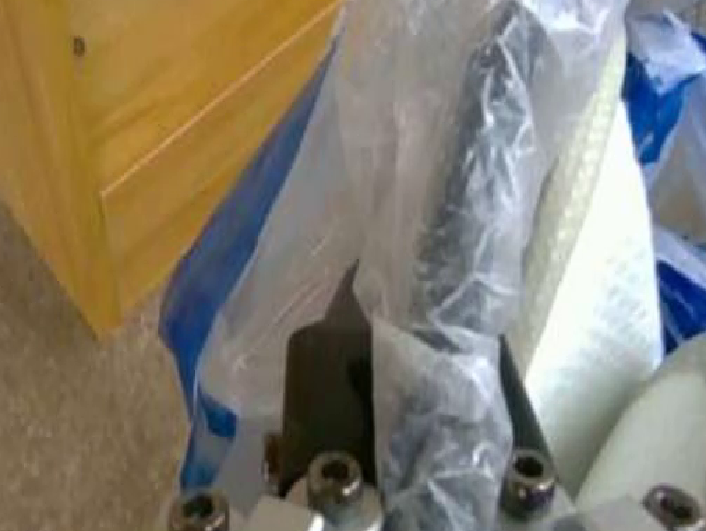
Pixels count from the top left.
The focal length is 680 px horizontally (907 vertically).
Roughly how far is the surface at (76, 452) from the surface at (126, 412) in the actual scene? 3.2 cm.
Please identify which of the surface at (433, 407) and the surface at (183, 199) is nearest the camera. The surface at (433, 407).
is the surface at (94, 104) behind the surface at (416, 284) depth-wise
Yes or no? Yes.
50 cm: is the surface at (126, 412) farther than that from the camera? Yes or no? No.
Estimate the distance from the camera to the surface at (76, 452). 36.9 cm.
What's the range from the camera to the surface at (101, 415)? 38.0 cm.
